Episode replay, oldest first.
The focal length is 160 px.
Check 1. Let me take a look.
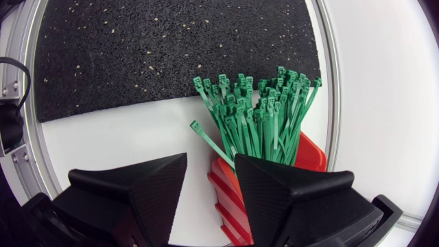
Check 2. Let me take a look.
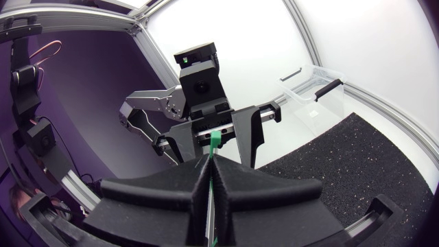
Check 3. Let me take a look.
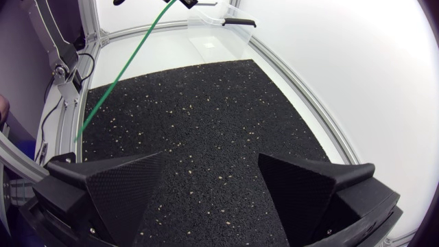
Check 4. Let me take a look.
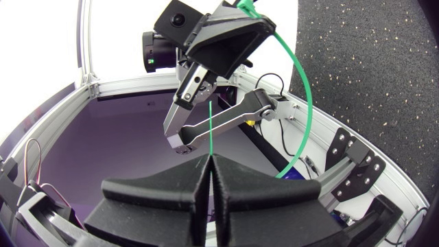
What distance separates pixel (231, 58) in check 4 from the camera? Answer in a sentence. The distance from the camera to pixel (231, 58) in check 4 is 13.4 cm.
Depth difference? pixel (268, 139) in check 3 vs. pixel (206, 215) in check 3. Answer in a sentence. Depth-wise, pixel (268, 139) in check 3 exceeds pixel (206, 215) in check 3 by 11.7 cm.
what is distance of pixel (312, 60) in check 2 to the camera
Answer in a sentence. In camera coordinates, pixel (312, 60) in check 2 has a depth of 68.2 cm.
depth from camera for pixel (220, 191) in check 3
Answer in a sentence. Seen from the camera, pixel (220, 191) in check 3 lies at a depth of 26.9 cm.
